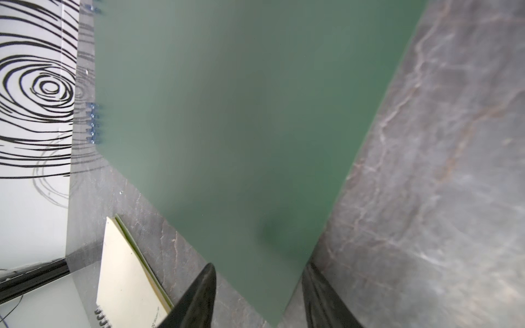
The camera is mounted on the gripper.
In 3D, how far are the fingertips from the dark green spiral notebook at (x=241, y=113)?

Roughly 81 millimetres.

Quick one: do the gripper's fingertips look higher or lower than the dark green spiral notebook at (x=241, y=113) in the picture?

Lower.

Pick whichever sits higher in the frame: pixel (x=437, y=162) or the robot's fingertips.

Pixel (x=437, y=162).

